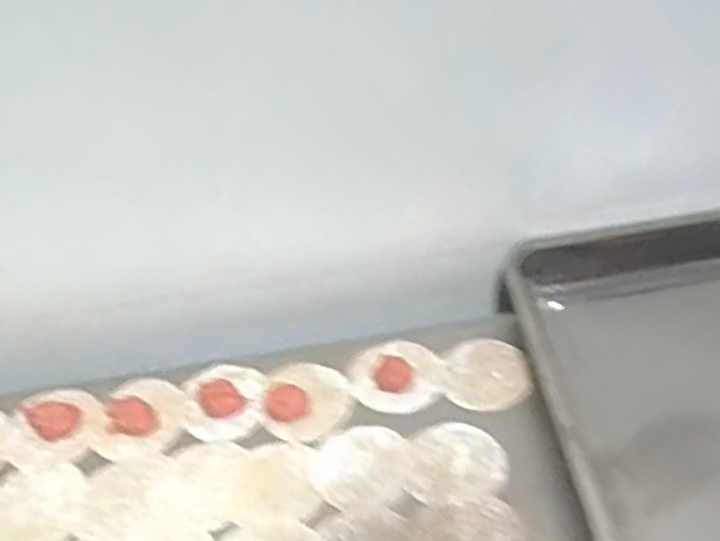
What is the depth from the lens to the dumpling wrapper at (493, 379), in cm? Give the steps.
Edge pixels: (440, 379), (532, 379)
Actual size parallel to the image plane ≈ 8.4 cm
Size in pixels = 532 − 440 = 92 px
Focal length ≈ 780 px
Depth = focal length × actual size ÷ size in pixels = 780 × 8.4 ÷ 92 = 71.2 cm
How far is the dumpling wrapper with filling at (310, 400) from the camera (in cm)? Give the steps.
Edge pixels: (260, 402), (355, 402)
Actual size parallel to the image plane ≈ 8.3 cm
Size in pixels = 355 − 260 = 95 px
Depth = focal length × actual size ÷ size in pixels = 780 × 8.3 ÷ 95 = 68.1 cm
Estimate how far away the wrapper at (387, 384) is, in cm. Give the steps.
Edge pixels: (346, 371), (439, 371)
Actual size parallel to the image plane ≈ 8.4 cm
Size in pixels = 439 − 346 = 93 px
Depth = focal length × actual size ÷ size in pixels = 780 × 8.4 ÷ 93 = 70.5 cm
